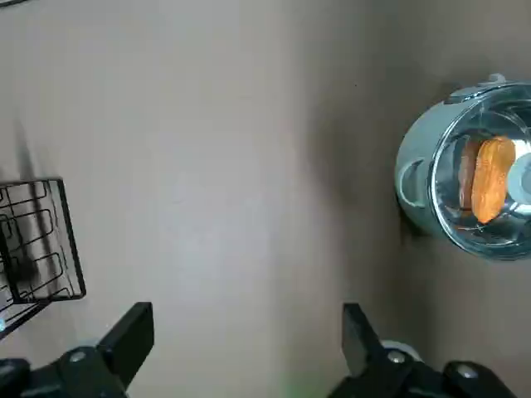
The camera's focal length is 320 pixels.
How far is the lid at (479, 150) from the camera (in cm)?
46.6
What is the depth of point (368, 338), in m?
0.11
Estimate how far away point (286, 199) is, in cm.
58.0
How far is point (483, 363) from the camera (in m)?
0.64
